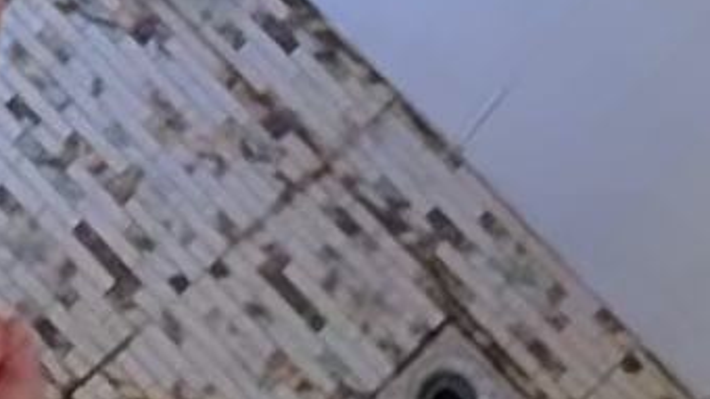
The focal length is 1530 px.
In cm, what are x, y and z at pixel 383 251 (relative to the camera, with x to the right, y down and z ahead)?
(2.4, 4.5, 131.7)

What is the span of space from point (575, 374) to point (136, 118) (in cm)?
43.5

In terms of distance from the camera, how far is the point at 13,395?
48.5 cm

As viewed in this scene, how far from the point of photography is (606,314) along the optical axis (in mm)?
1331

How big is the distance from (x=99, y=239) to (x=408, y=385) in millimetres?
289

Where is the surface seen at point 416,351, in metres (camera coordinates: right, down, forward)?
(0.052, 0.129, 1.305)

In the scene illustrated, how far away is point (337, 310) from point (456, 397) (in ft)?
0.411

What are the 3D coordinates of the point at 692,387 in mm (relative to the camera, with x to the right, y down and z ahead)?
(285, 159, 1322)

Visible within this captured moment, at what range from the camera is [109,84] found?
1.320m

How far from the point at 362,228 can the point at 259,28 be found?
0.200 m

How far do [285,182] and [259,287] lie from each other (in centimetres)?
9.4

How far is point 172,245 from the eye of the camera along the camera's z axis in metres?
1.295

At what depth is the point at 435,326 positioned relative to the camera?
1312 millimetres

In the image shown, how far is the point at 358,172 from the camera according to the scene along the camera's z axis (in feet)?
4.356

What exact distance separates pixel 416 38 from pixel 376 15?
0.055 metres

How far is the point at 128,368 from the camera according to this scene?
1261 mm

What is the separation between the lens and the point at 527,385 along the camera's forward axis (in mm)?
1312

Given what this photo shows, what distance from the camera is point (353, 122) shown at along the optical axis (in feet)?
4.391
